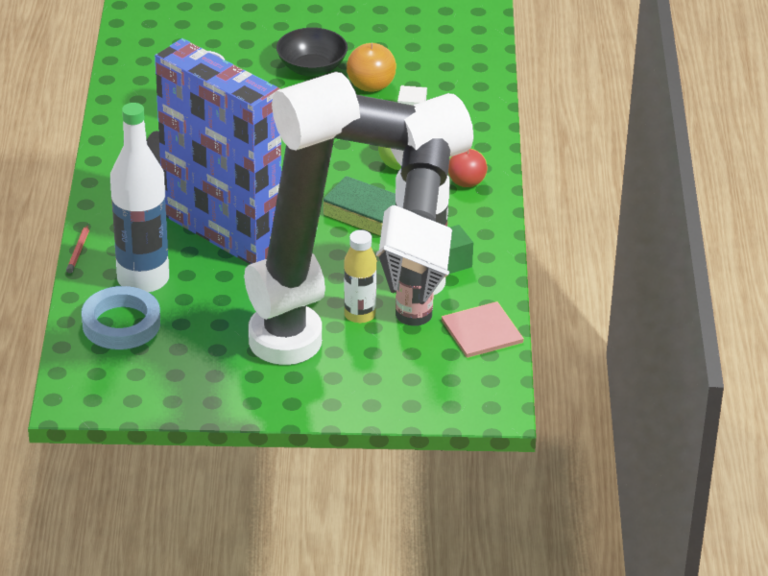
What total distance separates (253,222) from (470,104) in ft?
1.785

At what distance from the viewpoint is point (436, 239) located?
124.33 inches

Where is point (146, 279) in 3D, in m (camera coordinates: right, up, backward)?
(-0.345, 0.012, -3.607)

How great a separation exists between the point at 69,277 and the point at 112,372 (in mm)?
222

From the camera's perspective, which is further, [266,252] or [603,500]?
[603,500]

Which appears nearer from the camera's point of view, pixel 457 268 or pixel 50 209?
pixel 457 268

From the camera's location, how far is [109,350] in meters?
3.521

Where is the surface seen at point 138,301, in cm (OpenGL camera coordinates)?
(-35.3, -2.0, -358.0)

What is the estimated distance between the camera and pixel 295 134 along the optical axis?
3.158 metres

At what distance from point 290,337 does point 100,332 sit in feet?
0.887

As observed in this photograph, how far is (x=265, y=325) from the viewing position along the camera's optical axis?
3.505 meters

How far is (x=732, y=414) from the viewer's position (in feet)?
15.473

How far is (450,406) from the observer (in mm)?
3442

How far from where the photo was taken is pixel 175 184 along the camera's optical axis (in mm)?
3701

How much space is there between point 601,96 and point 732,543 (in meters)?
1.391

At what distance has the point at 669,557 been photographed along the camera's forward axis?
3732mm

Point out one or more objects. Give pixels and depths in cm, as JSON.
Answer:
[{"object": "tile", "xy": [482, 329], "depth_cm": 355.7}, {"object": "bowl", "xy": [312, 51], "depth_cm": 409.5}]

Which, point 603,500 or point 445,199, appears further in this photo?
point 603,500
